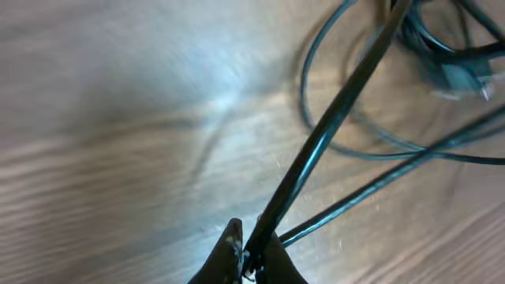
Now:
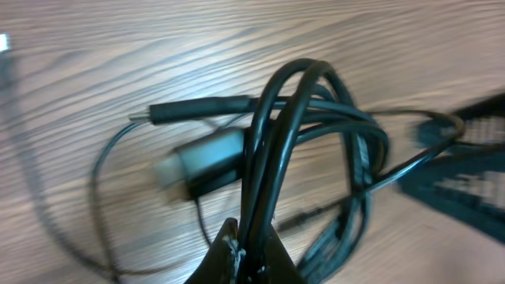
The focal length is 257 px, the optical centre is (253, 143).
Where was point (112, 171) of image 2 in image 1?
[103, 125]
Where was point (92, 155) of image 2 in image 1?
[67, 98]
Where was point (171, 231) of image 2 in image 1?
[202, 220]
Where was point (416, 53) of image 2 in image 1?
out of view
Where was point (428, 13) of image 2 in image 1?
out of view
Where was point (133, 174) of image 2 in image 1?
[139, 131]
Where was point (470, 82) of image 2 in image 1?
out of view
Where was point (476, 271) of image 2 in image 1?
out of view
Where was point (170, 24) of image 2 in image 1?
out of view
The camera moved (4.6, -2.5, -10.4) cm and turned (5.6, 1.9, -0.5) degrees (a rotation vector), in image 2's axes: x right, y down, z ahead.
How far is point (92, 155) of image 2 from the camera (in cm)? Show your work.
Same point in image 1: (67, 98)
Lens distortion: small
Without the rotation = (67, 98) rotated by (-5.6, -1.9, 0.5) degrees = (56, 121)
Shift in x = 56 − 92 = -36 px
Pixels from centre = 56 − 253 = -197 px
Depth = (focal length × move right − pixels from centre × move ahead) / shift = (257 × 4.6 − (-197) × (-10.4)) / (-36) = (1182.2 − 2048.8) / (-36) = -866.6 / (-36) = 24.1 cm
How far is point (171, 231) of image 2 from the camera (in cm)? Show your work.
Same point in image 1: (202, 220)
Lens distortion: small
Without the rotation = (202, 220) rotated by (-5.6, -1.9, 0.5) degrees = (190, 248)
Shift in x = 190 − 171 = 19 px
Pixels from centre = 190 − 253 = -63 px
Depth = (focal length × move right − pixels from centre × move ahead) / shift = (257 × 4.6 − (-63) × (-10.4)) / 19 = (1182.2 − 655.2) / 19 = 527 / 19 = 27.7 cm
